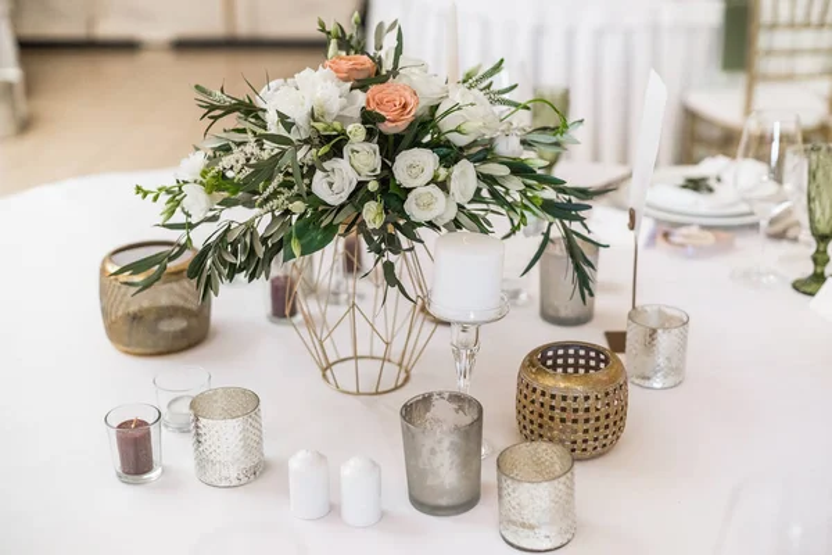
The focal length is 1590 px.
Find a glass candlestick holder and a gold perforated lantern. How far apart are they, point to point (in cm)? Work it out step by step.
Glass candlestick holder: pixel (468, 342), depth ~ 154.6 cm
Gold perforated lantern: pixel (573, 397), depth ~ 152.5 cm
Offset across the image ~ 11.3 cm
Depth offset = 154.6 - 152.5 = 2.1 cm
Total distance = sqrt(offset across the image**2 + depth offset**2) = sqrt(11.3**2 + 2.1**2) = 11.5 cm
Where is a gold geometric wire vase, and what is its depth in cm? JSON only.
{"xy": [361, 317], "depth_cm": 187.8}
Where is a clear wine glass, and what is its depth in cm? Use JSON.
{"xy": [763, 179], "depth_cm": 196.6}
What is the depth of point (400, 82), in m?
1.562
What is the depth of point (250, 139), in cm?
157.0
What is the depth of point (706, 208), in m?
2.137
